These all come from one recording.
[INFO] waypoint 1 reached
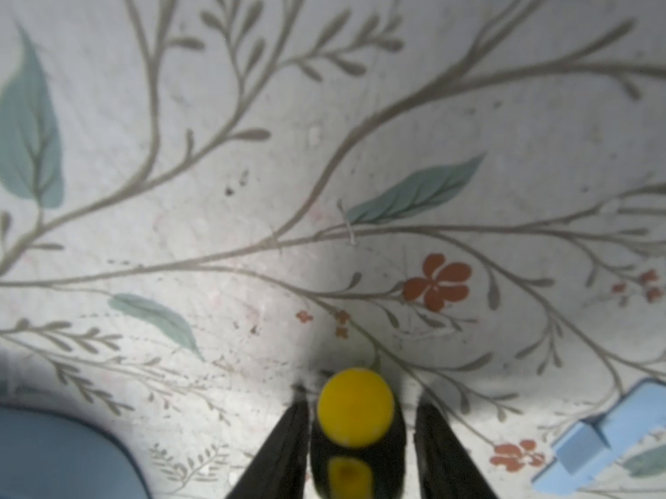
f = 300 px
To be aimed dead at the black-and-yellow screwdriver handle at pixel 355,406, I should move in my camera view up.
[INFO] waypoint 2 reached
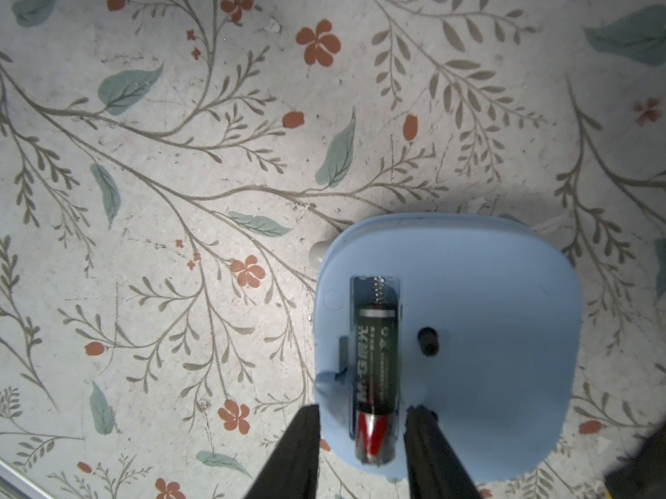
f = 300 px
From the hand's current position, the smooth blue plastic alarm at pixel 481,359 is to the right.
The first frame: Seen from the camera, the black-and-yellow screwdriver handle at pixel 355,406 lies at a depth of 3.0 inches.
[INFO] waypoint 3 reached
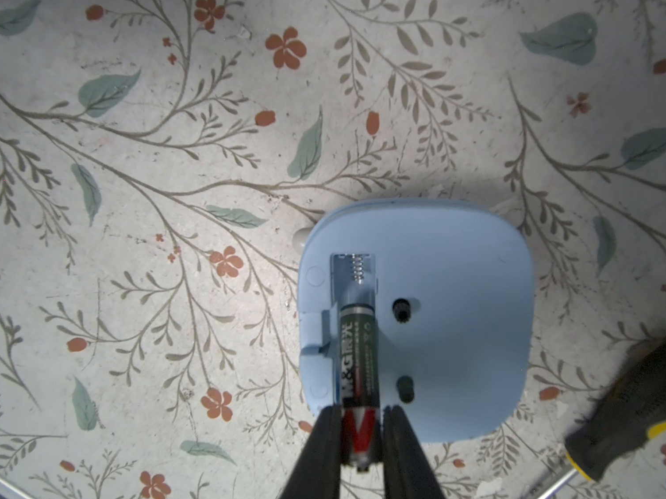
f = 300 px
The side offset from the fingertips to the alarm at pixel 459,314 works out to 1.3 inches right.
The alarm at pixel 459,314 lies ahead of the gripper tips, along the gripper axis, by 1.0 inches.
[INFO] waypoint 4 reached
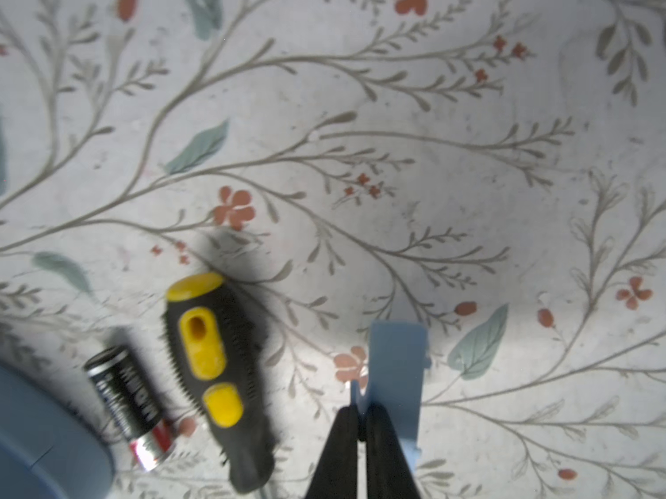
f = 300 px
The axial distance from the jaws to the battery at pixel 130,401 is 0.7 inches.
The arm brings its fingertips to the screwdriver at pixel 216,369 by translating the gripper 2.0 inches left, 0.5 inches up and 0.3 inches forward.
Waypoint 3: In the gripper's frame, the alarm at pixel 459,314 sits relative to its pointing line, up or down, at 0.8 inches up.
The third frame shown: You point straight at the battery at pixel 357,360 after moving 0.1 inches left and 0.5 inches up.
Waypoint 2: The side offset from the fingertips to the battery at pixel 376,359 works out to 0.1 inches right.
